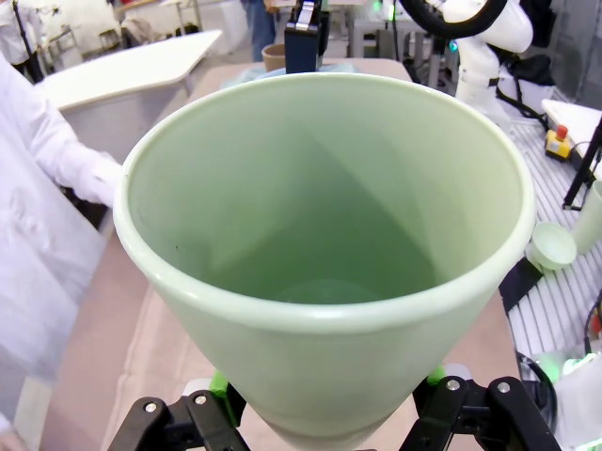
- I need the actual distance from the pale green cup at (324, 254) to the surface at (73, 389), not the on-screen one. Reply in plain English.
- Approximately 41.2cm.
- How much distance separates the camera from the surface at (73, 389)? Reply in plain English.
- The surface at (73, 389) sits about 34.2cm away.
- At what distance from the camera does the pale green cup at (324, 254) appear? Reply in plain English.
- I'd estimate 14.4cm.
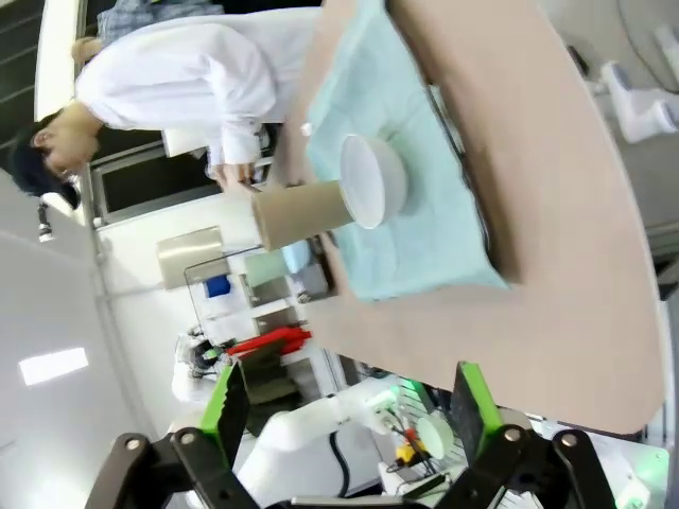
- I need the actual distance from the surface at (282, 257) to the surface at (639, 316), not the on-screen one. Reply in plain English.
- Approximately 93.3cm.
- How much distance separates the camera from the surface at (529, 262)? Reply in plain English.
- The surface at (529, 262) sits about 30.8cm away.
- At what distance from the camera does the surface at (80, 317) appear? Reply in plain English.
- I'd estimate 331.3cm.
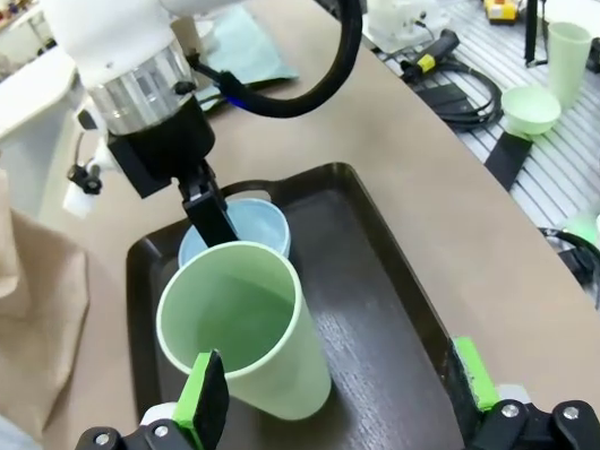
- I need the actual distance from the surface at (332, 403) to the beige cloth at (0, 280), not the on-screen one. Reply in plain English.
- Approximately 36.3cm.
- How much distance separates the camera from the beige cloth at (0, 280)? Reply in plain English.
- The beige cloth at (0, 280) sits about 35.9cm away.
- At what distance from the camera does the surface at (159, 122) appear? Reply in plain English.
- I'd estimate 29.0cm.
